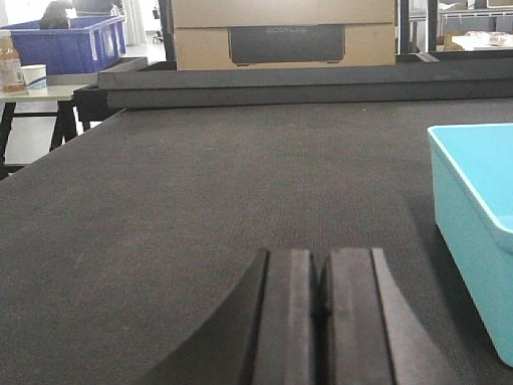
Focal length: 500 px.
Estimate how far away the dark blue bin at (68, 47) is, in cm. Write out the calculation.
Physical size ≈ 14.1 cm
Opposite edges: (67, 29), (70, 75)
Size in pixels = √((70 − 67)² + (75 − 29)²) = 46 px
Depth = focal length × physical size / size in pixels = 500 × 14.1 / 46 = 153.3 cm
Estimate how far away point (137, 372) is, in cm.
32.6
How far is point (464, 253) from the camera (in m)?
0.393
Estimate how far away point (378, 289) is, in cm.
9.1
